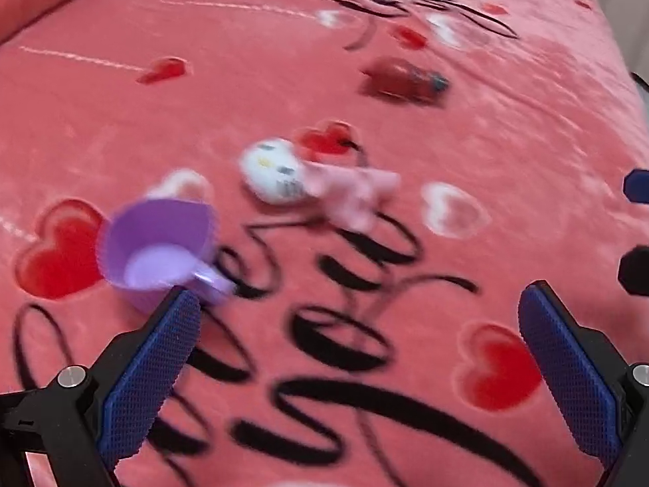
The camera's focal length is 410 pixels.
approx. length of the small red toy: 0.084 m
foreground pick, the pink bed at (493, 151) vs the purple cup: the purple cup
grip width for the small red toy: 0.039 m
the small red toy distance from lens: 0.373 m
